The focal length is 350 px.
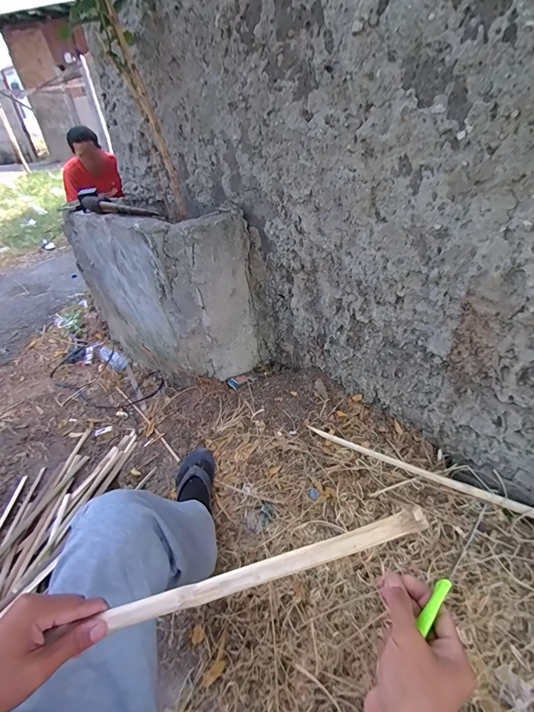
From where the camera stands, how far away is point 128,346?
142.2cm

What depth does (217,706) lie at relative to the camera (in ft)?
2.107

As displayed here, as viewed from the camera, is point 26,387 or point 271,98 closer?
point 271,98

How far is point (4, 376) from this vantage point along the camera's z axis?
1449 millimetres

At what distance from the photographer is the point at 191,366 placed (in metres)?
1.158

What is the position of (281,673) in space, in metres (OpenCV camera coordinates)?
(0.028, 0.606, 0.662)

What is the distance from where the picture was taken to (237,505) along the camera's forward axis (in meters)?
0.915

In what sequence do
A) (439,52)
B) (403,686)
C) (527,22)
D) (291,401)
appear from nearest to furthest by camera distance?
1. (403,686)
2. (527,22)
3. (439,52)
4. (291,401)

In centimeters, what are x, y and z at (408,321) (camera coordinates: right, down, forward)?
(35.2, -8.5, 86.4)

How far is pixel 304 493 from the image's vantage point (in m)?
0.903

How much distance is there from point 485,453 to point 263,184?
921mm

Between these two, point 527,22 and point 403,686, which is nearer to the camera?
point 403,686

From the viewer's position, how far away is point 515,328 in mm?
702

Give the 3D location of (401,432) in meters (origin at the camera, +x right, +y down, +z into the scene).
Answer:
(0.389, 0.222, 1.001)

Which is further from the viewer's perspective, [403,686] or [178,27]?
[178,27]

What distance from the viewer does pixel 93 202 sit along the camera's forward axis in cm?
108.3

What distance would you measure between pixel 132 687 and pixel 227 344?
0.854 m

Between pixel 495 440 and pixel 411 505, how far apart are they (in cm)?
26.5

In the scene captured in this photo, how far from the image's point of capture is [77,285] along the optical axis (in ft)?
6.413

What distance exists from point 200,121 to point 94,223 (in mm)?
454

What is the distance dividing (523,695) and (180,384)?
3.691ft

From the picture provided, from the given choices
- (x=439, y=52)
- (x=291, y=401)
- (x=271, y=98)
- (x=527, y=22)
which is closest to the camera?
(x=527, y=22)

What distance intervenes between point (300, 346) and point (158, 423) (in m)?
0.536
